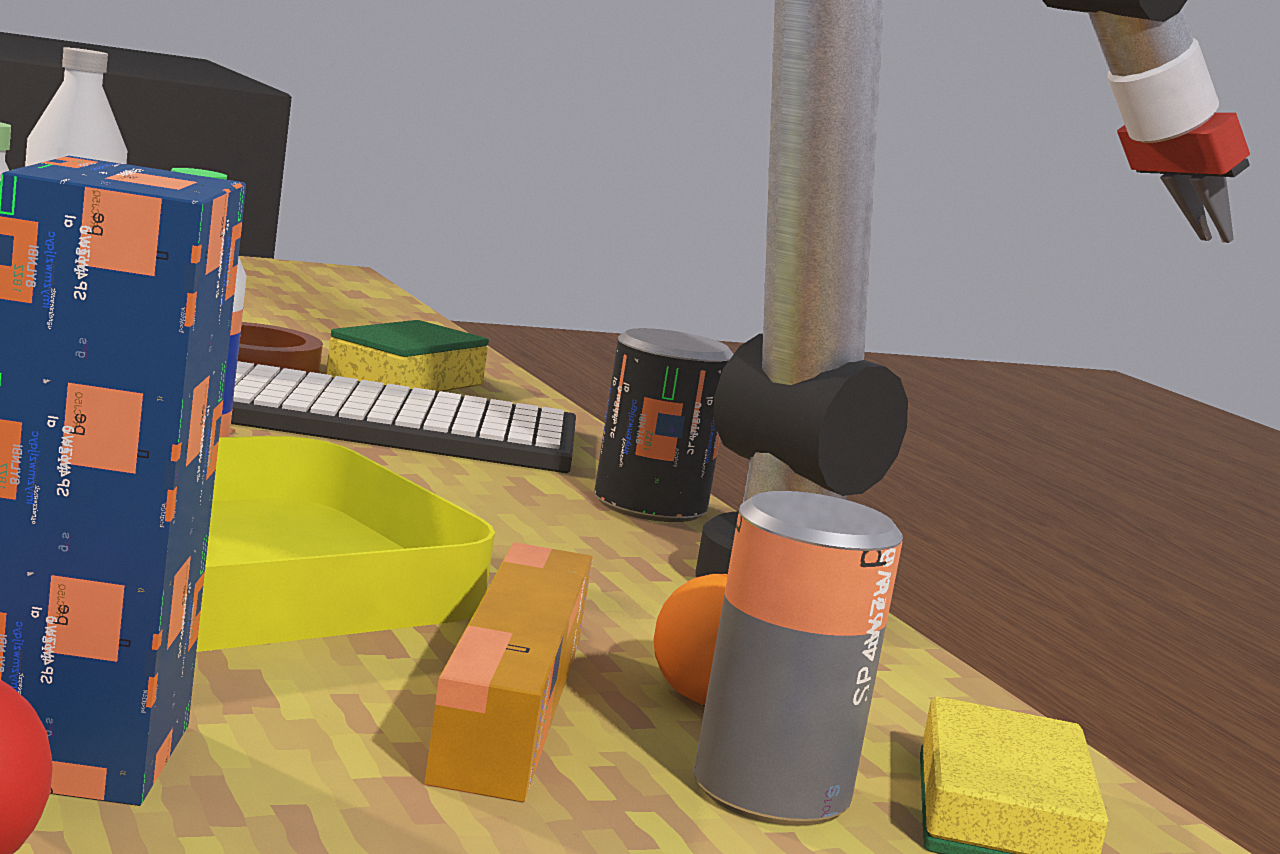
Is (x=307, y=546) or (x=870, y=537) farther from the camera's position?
(x=307, y=546)

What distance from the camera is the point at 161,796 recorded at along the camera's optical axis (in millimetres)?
654

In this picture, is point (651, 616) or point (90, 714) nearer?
point (90, 714)

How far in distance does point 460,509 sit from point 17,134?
5.712ft

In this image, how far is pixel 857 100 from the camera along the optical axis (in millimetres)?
907

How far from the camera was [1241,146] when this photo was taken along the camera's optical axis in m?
1.172

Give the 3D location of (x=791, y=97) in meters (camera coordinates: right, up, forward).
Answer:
(0.077, 0.167, 0.910)

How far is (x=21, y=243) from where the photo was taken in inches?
23.52

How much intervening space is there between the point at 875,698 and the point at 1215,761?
2252mm

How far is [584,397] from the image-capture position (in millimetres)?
4936

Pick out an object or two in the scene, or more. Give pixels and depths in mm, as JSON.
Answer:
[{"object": "can", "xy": [661, 425], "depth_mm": 1104}, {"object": "box", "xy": [509, 674], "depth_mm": 700}]

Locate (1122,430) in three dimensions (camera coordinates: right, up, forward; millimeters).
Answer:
(1543, -11, 5725)

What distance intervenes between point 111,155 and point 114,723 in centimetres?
72.2

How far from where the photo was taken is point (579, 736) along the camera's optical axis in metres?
0.768

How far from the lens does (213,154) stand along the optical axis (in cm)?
255.6

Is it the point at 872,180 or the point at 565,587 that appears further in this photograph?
the point at 872,180

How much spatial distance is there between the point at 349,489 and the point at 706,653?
30.2cm

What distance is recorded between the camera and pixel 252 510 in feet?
3.285
